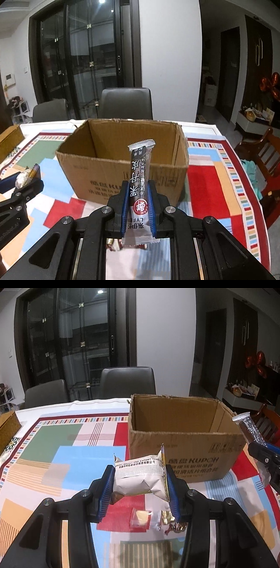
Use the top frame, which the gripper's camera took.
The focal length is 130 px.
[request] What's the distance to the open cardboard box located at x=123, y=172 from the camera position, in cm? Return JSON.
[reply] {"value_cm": 19.1}
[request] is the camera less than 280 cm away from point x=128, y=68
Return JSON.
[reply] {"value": true}
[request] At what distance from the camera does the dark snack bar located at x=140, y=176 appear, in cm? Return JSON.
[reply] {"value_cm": 11.5}
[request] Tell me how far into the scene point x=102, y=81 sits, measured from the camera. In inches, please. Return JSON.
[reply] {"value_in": 54.5}
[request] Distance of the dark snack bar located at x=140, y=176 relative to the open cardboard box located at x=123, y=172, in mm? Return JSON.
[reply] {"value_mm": 82}
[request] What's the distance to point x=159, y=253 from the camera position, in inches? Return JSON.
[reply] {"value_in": 7.1}
